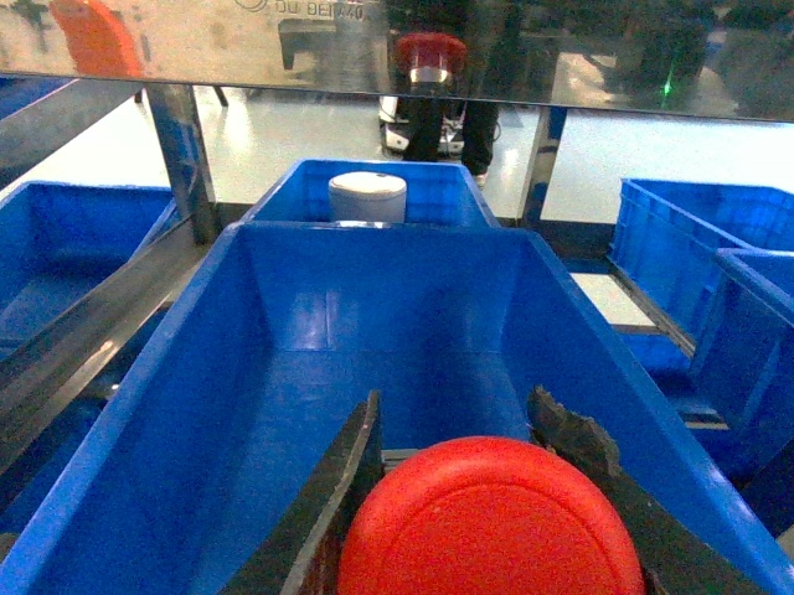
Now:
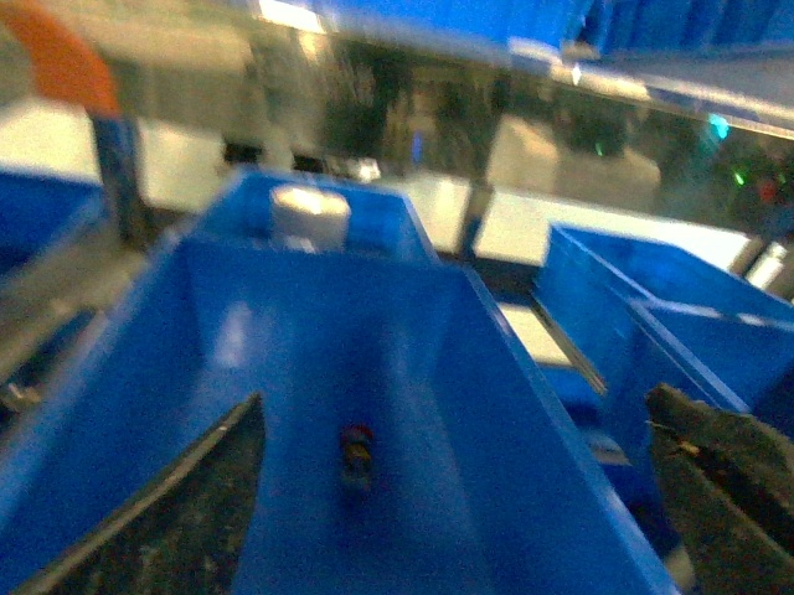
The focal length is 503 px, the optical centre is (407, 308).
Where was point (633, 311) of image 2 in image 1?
[723, 262]
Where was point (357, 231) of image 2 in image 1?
[416, 207]
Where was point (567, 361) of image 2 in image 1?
[652, 325]
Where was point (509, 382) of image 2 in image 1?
[583, 347]
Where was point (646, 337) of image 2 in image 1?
[741, 290]
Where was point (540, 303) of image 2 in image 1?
[616, 264]
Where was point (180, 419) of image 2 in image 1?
[254, 404]
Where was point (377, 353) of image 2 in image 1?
[444, 328]
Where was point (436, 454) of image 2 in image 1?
[511, 428]
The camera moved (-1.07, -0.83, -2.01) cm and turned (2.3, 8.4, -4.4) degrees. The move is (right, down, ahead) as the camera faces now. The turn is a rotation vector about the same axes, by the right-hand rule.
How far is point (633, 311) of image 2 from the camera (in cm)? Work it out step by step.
Match in image 1: (723, 262)
Lens distortion: small
With the camera's turn undone = (723, 262) rotated by (-2.3, -8.4, 4.4) degrees = (629, 305)
Disparity in y = 305 − 311 = -6 px, too small to triangulate
Estimated depth ≈ 64.3 cm
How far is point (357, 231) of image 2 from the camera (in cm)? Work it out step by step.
Match in image 1: (416, 207)
Lens distortion: small
With the camera's turn undone = (416, 207) rotated by (-2.3, -8.4, 4.4) degrees = (349, 225)
Disparity in x = 349 − 357 = -8 px, too small to triangulate
Estimated depth ≈ 99.3 cm
